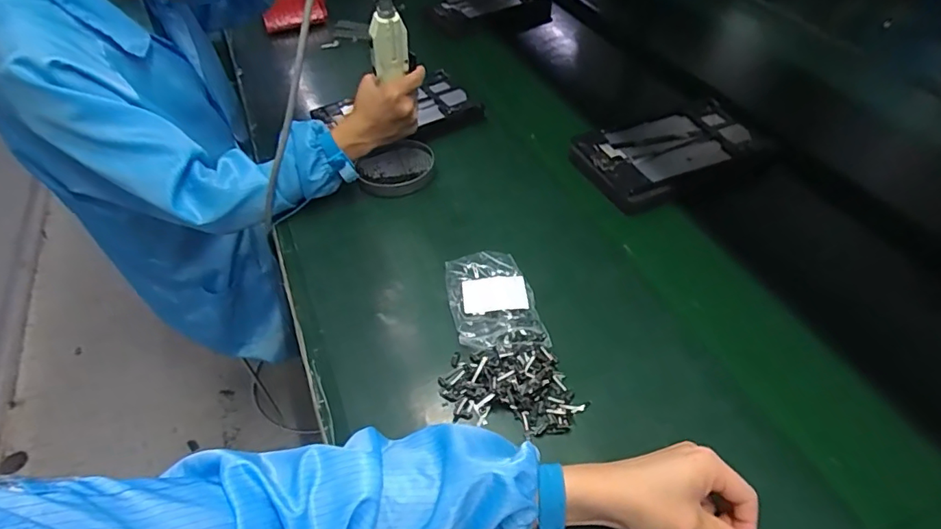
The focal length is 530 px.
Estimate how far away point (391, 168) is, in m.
0.755
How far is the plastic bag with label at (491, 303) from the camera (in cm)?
59.8
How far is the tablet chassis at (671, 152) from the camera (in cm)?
75.2
